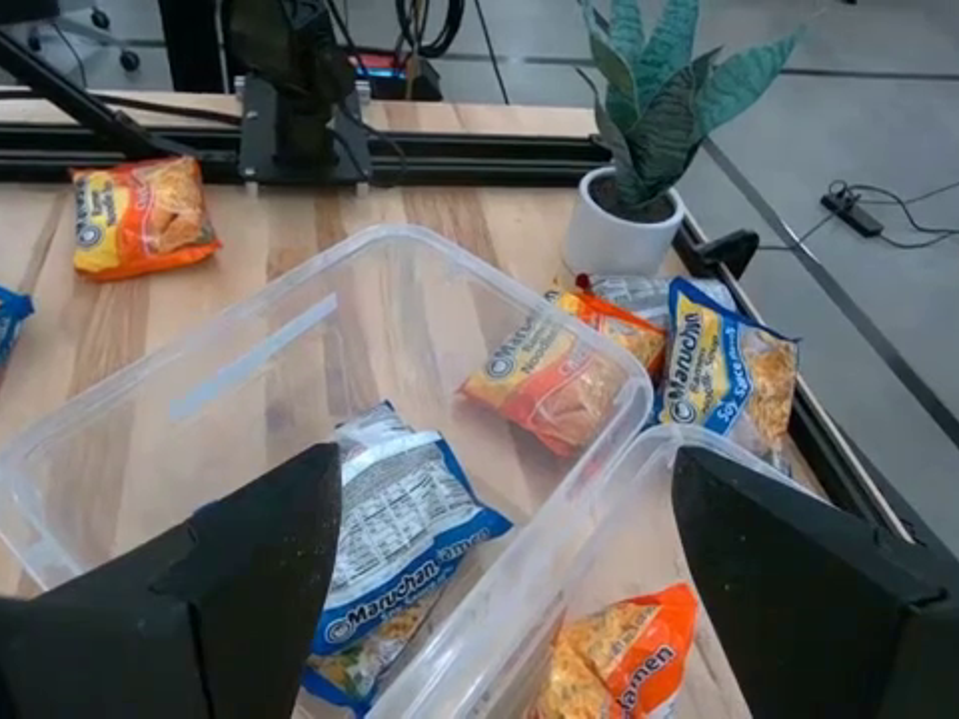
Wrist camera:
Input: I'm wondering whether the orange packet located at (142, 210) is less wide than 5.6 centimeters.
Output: No.
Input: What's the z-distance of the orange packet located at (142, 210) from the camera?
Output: 53.4 centimeters.
